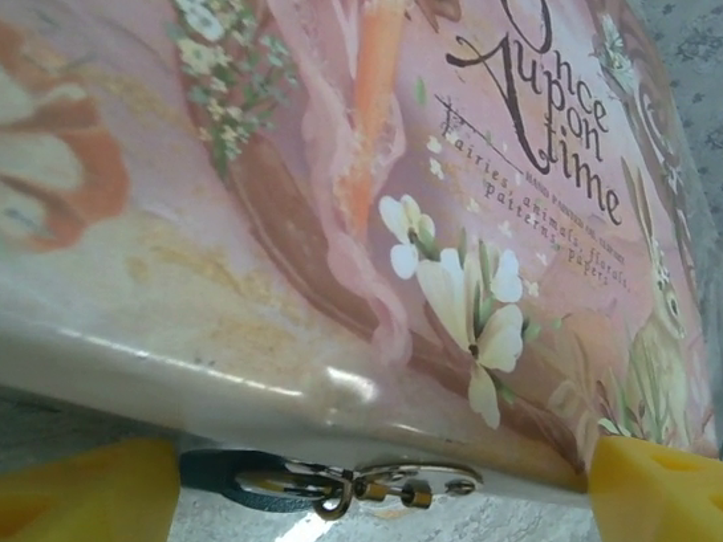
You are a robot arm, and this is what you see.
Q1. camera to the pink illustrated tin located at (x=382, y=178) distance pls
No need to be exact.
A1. Its depth is about 3in.

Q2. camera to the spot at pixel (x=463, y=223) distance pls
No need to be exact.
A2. Its depth is about 3in.

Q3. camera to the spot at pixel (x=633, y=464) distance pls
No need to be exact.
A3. Its depth is about 3in.

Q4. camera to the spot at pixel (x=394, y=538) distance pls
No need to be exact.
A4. Its depth is about 7in.

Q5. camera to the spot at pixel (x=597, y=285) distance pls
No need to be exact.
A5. Its depth is about 5in.

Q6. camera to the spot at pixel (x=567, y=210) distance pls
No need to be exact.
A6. Its depth is about 4in.

